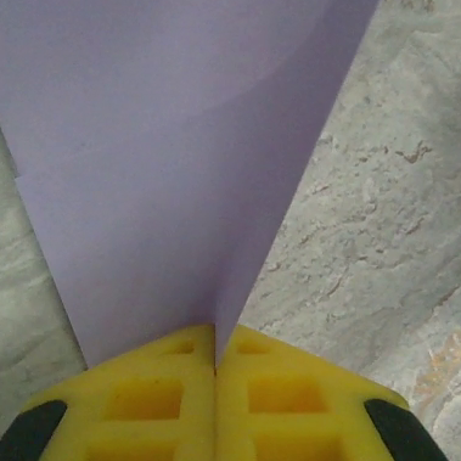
1. how far is the paper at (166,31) in front of gripper along the direction its pointing
Answer in a sentence.
Ignoring sideways offset, the paper is ahead of the fingertips along the tool axis by 3.1 centimeters.
2. Sideways adjustment for the paper? Answer in a sentence.
The arm's lateral step to align the jaws with the paper is 1.0 centimeters to the left.
3. According to the camera on the gripper, do we move up or down to point at the paper? Answer in a sentence.
Seen from the hand camera, aiming at the paper calls for a shift up.
